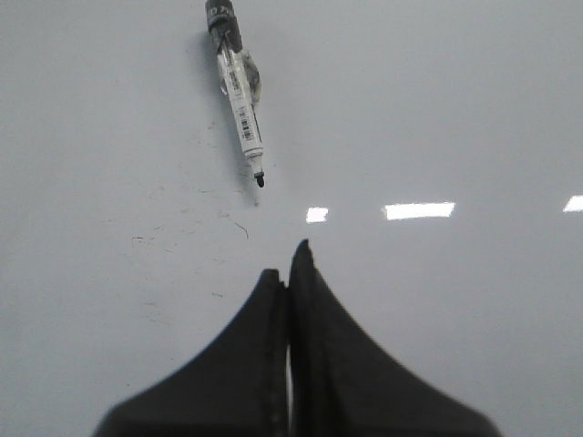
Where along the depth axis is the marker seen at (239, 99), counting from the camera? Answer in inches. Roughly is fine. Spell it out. twelve inches
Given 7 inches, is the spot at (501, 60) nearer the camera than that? no
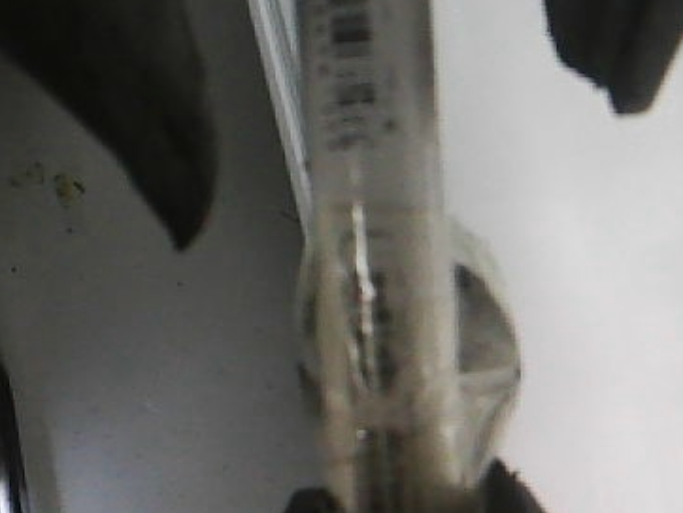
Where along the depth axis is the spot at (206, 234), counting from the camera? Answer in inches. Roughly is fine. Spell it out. forty-two inches
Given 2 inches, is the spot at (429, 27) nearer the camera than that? no
